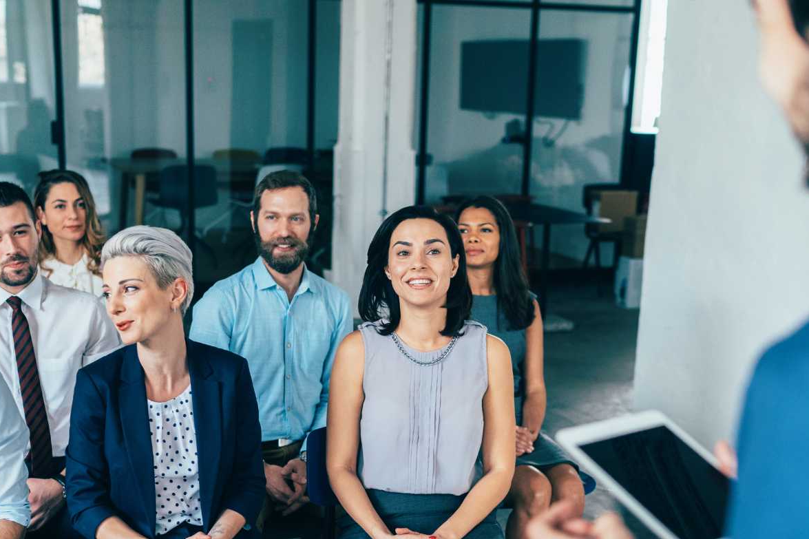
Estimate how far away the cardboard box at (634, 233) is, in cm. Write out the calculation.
Edges: (638, 214), (633, 258)
Physical size ≈ 39.8 cm
Size in the image = √((638 - 633)² + (258 - 214)²) = 44 px
Focal length ≈ 1060 px
Distance from the camera = focal length × physical size / size in the image = 1060 × 39.8 / 44 = 958.8 cm
